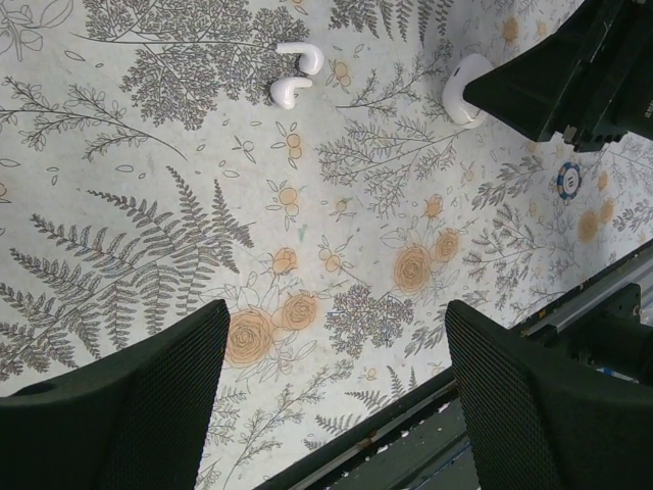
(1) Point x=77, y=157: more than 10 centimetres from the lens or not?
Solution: Yes
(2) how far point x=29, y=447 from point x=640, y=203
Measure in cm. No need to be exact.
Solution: 65 centimetres
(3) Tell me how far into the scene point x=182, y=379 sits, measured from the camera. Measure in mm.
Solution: 107 millimetres
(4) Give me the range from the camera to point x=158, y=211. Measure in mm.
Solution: 259 millimetres
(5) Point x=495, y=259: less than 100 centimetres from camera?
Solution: Yes
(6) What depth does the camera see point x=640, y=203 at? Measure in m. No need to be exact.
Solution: 0.54 metres
